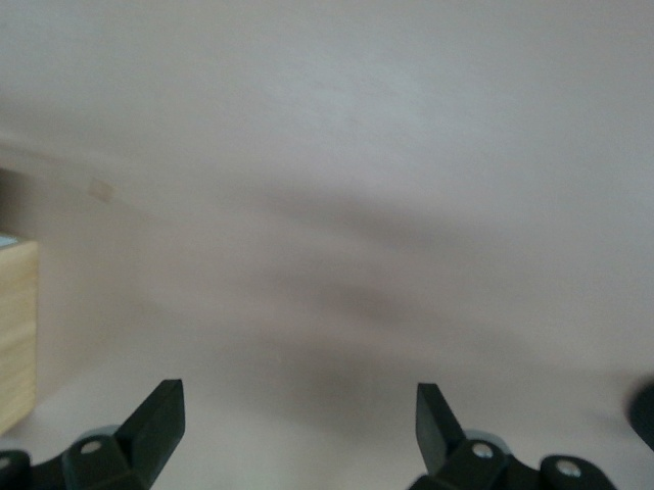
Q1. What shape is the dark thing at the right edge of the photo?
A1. The part of it that shows is rounded.

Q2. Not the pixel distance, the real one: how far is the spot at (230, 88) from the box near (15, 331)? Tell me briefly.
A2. Roughly 0.408 m in a straight line.

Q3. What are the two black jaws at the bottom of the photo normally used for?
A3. They are normally used to grip and hold objects.

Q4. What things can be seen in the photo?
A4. Black gripper jaws, a light wooden object, a dark rounded object and a pale surface

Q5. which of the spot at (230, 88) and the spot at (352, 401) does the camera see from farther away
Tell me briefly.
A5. The spot at (352, 401), by depth.

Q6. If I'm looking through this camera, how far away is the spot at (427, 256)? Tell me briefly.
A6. Around 0.459 m.

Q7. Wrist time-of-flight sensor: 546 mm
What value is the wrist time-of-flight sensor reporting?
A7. 546 mm

